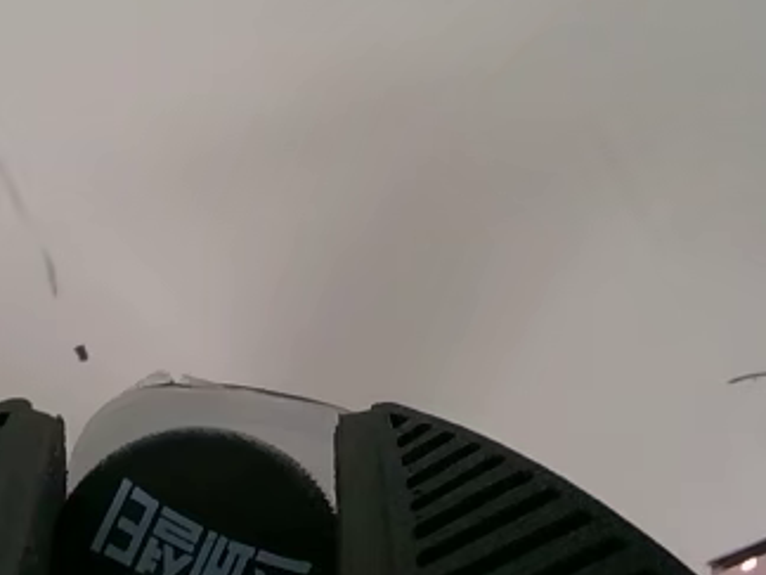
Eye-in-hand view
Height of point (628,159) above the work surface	0.0 centimeters
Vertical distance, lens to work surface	33.2 centimeters
